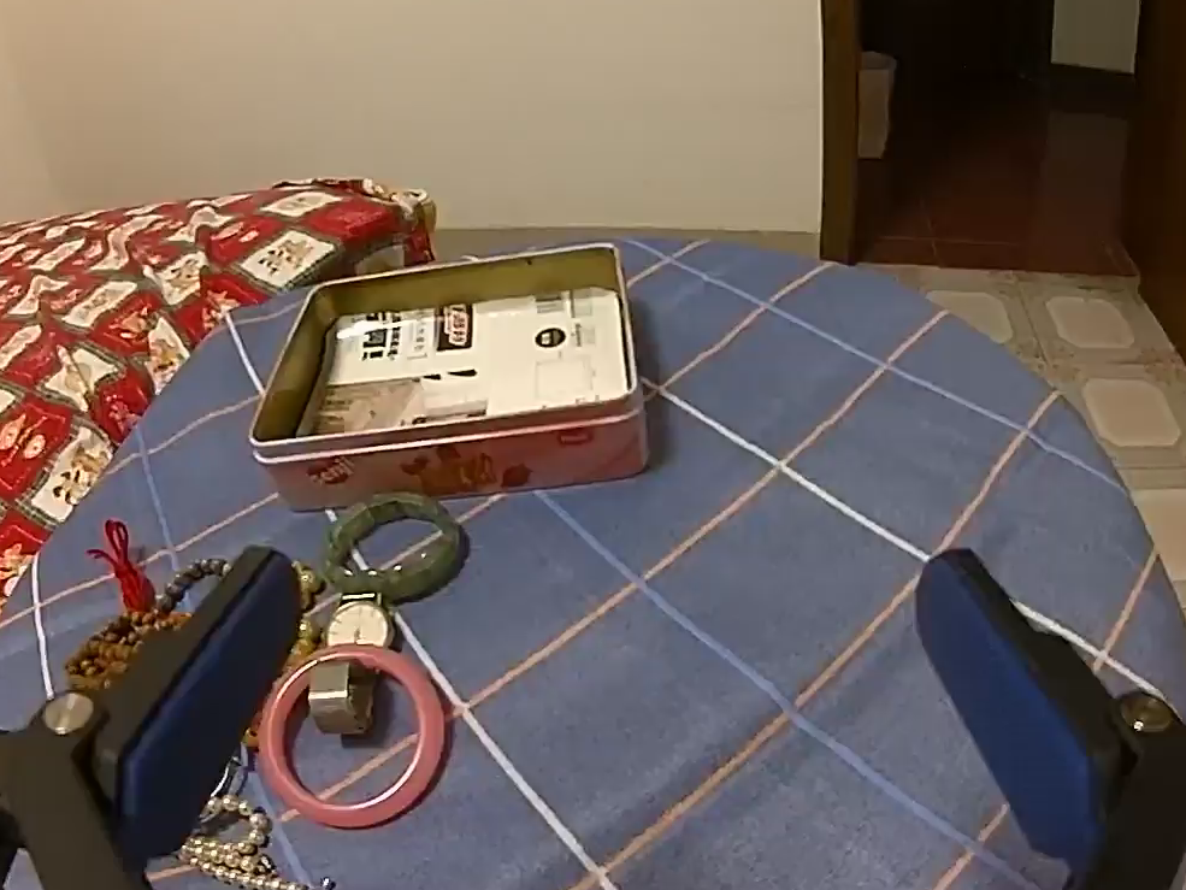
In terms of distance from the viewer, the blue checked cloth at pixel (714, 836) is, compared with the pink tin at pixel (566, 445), closer.
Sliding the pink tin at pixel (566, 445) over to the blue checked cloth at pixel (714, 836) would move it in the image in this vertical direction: down.
